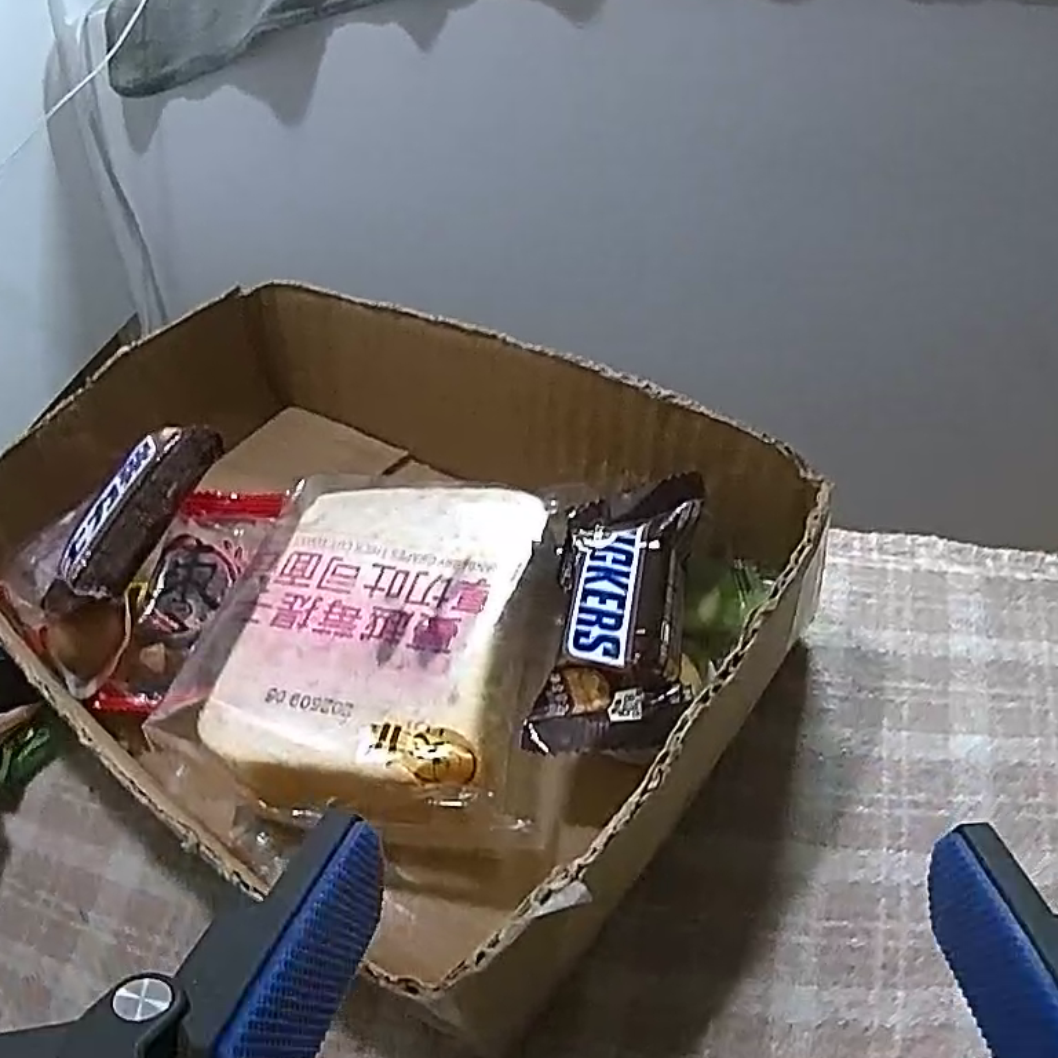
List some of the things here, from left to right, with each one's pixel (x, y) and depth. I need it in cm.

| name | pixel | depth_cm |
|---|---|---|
| brown chocolate bar | [109, 542] | 21.7 |
| red snack package | [212, 537] | 24.4 |
| packaged white bread | [383, 657] | 20.5 |
| brown chocolate bar | [616, 683] | 20.0 |

